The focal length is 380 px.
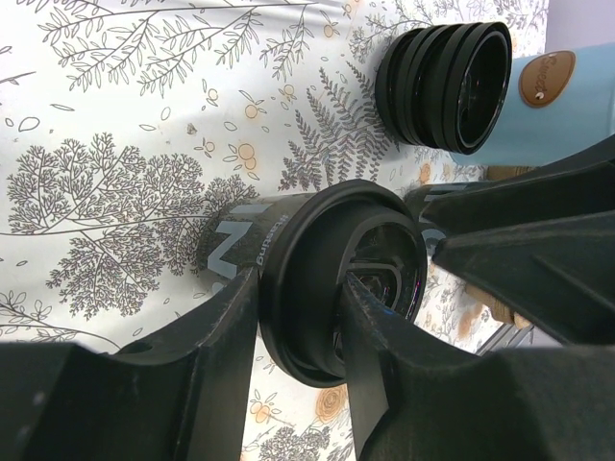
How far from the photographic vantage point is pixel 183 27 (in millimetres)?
192

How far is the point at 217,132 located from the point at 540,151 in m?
0.292

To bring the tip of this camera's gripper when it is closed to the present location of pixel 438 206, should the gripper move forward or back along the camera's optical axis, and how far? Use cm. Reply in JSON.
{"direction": "forward", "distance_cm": 2.8}

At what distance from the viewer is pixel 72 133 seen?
16.6 cm

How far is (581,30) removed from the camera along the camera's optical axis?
21.45 inches

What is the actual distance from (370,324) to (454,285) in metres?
0.408

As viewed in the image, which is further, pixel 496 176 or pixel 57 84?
pixel 496 176

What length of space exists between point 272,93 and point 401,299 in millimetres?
147

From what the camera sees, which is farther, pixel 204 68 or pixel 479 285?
pixel 204 68

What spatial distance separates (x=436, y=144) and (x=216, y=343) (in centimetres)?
26.1

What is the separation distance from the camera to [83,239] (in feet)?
0.576

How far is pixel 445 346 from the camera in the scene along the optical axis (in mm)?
75

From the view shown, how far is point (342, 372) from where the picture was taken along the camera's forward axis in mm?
146

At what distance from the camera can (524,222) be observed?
176 millimetres

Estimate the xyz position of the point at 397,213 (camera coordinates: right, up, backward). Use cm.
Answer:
(3.9, 0.8, -15.2)

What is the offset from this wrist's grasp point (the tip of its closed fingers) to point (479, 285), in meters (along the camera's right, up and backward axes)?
(0.076, -0.003, -0.006)

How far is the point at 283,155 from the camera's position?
24.9 centimetres

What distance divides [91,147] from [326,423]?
283mm

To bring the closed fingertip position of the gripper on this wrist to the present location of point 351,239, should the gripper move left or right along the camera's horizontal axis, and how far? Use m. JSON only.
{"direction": "right", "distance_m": 0.020}

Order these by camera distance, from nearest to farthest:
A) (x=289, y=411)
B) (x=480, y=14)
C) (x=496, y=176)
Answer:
(x=289, y=411) → (x=480, y=14) → (x=496, y=176)

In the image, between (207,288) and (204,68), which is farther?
(207,288)

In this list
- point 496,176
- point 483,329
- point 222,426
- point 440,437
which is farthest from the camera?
point 483,329

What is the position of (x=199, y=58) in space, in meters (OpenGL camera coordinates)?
(-0.054, 0.094, -0.200)

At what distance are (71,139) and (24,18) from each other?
4.8cm

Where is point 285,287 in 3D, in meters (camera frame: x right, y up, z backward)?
(-0.005, -0.019, -0.137)

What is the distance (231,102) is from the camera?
0.217 metres

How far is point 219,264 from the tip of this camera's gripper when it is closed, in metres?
0.055
